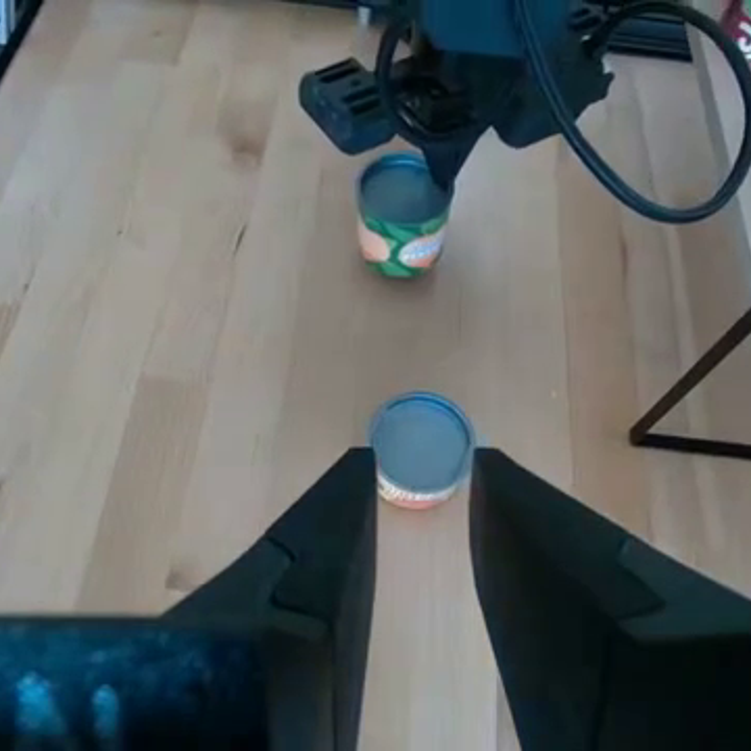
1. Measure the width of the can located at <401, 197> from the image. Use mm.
~58 millimeters
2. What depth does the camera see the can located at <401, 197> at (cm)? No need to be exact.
~44 centimeters
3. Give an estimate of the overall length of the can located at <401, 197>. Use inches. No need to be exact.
~3 inches
